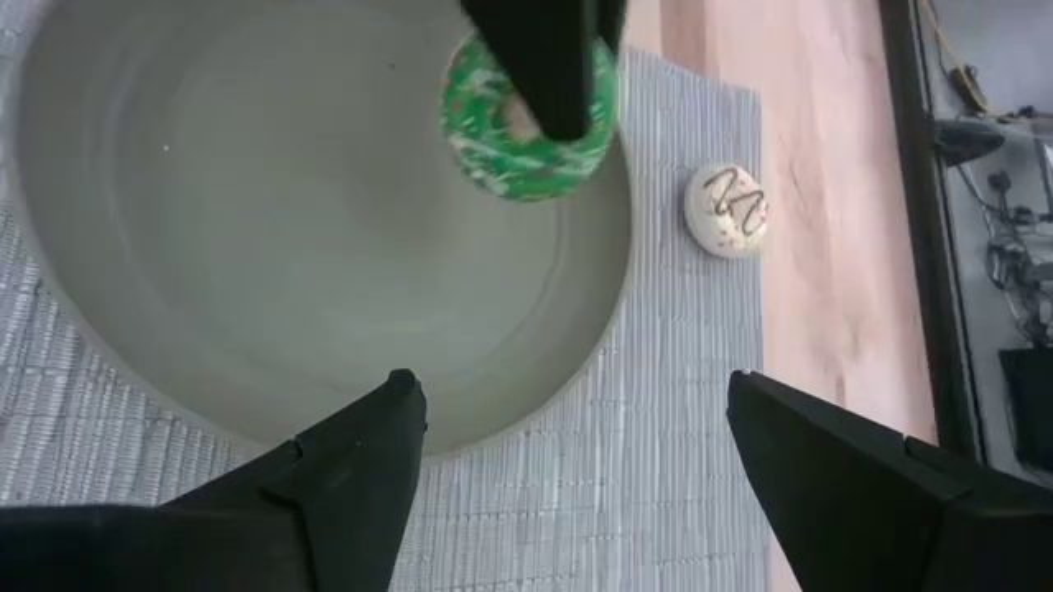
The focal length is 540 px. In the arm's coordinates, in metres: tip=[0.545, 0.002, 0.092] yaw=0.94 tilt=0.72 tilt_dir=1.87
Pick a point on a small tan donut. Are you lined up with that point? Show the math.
Small tan donut: pixel (726, 199)
Spot straight below the gripper: (441, 396)
Offset right in the picture ≈ 0.140 m
Offset up in the picture ≈ 0.097 m
Picture right, in the arm's axes = (cos(yaw), sin(yaw)) = (cos(0.94), sin(0.94)) = (0.590, 0.808)
Picture up, in the arm's axes = (-sin(yaw), cos(yaw)) = (-0.808, 0.590)
Move = offset right × picture right + offset up × picture up = 0.140 × (0.590, 0.808) + 0.097 × (-0.808, 0.590) = (0.004, 0.170) m
New position = tip + move = (0.545, 0.002) + (0.004, 0.170) = (0.549, 0.172) m
Distance to move = √(0.004² + 0.170²) = 0.170 m
Lined up (within 0.02 m)? 0.170 ≥ 0.02, so no
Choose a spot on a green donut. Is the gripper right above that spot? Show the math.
Green donut: pixel (535, 170)
Spot straight below the gripper: (441, 396)
Offset right in the picture ≈ 0.004 m
Offset up in the picture ≈ 0.060 m
Picture right, in the arm's axes = (cos(yaw), sin(yaw)) = (cos(0.94), sin(0.94)) = (0.590, 0.808)
Picture up, in the arm's axes = (-sin(yaw), cos(yaw)) = (-0.808, 0.590)
Move = offset right × picture right + offset up × picture up = 0.004 × (0.590, 0.808) + 0.060 × (-0.808, 0.590) = (-0.046, 0.039) m
New position = tip + move = (0.545, 0.002) + (-0.046, 0.039) = (0.499, 0.041) m
Distance to move = √((-0.046)² + 0.039²) = 0.060 m
Lined up (within 0.02 m)? 0.060 ≥ 0.02, so no
